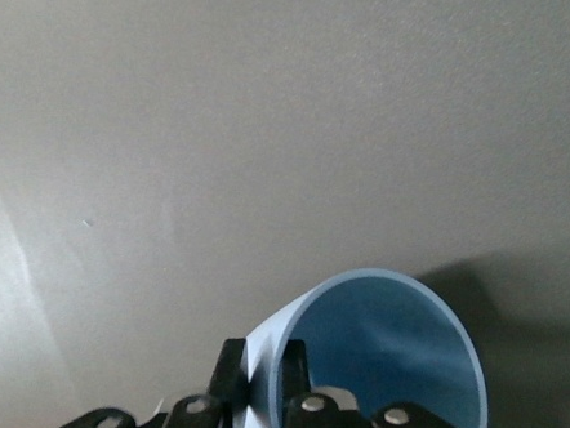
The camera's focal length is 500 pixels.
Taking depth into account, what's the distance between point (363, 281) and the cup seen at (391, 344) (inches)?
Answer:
1.5 inches
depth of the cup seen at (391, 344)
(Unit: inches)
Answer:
7.7 inches
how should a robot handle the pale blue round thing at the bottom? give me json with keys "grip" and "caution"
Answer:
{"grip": "pinch the wall with one finger inside and one outside", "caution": "squeeze gently so the wall doesn't bend or slip"}
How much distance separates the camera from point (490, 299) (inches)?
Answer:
7.3 inches
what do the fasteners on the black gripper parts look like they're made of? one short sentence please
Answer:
they look like they're made of shiny metal.
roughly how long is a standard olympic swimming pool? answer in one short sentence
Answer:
an olympic swimming pool is 50 metres long.
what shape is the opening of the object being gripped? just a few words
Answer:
round, like a circle
